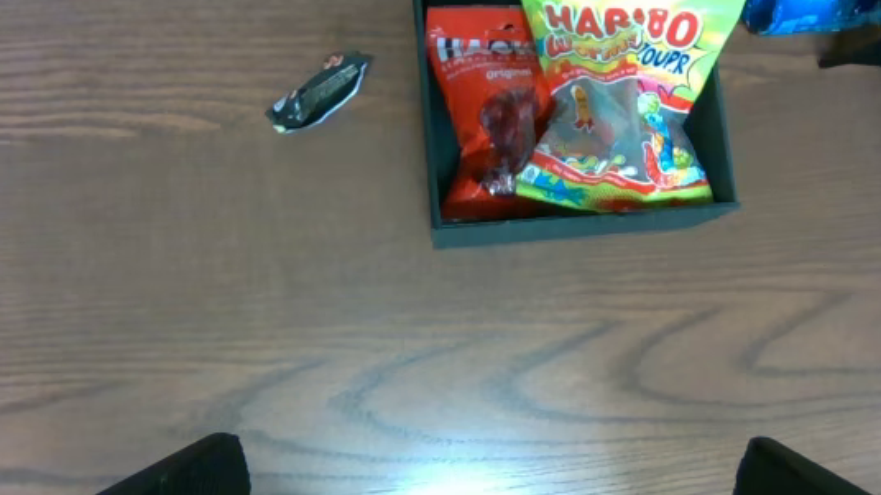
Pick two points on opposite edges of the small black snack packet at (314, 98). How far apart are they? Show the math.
Actual size ≈ 8.6 cm
Edge pixels: (277, 131), (365, 54)
Apparent size = √((365 − 277)² + (131 − 54)²) = 117 px
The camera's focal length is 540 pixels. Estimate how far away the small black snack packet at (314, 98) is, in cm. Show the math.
Depth = focal length × actual size / apparent size = 540 × 8.6 / 117 = 39.7 cm
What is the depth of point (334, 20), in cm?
41.5
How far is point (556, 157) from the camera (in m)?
0.336
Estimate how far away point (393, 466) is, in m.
0.386
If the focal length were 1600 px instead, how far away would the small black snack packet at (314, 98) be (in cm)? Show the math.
Depth = focal length × actual size / apparent size = 1600 × 8.6 / 117 = 117.6 cm
